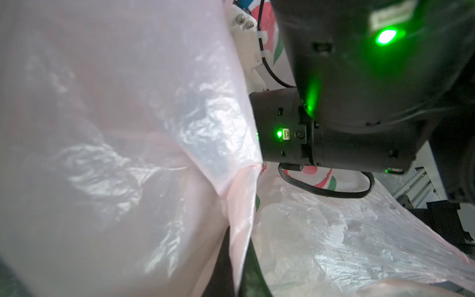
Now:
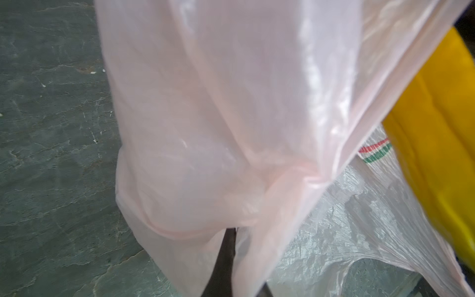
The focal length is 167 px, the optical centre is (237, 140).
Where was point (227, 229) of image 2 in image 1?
on the gripper
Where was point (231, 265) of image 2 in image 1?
on the gripper
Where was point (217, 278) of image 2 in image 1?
on the gripper
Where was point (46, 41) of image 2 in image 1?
out of view
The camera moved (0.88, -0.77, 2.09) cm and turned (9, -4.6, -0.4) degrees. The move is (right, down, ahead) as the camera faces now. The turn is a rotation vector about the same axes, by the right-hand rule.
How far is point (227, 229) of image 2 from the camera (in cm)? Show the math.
Match in image 1: it moves with the camera, so can't triangulate
Estimated depth ~ 9.0 cm
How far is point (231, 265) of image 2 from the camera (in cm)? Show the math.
Match in image 1: it moves with the camera, so can't triangulate
Estimated depth ~ 6.9 cm
